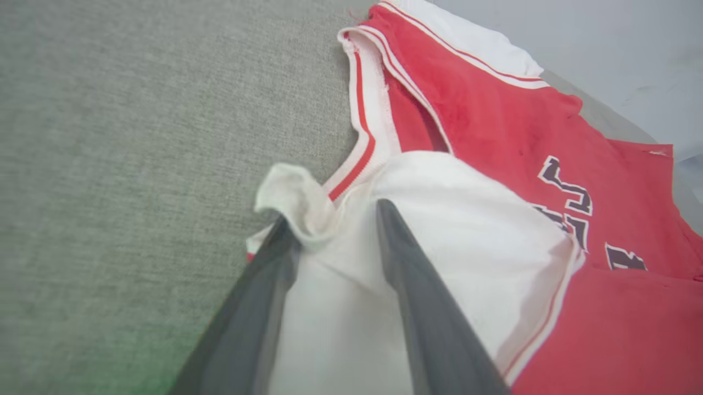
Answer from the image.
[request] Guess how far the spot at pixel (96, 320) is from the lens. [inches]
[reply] 3.0
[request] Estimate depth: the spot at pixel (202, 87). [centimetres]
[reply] 11.9
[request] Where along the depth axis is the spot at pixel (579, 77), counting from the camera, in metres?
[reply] 0.550
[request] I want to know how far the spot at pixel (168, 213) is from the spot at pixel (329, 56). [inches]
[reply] 4.8
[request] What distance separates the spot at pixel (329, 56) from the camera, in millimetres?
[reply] 161
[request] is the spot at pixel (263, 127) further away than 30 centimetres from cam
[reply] No
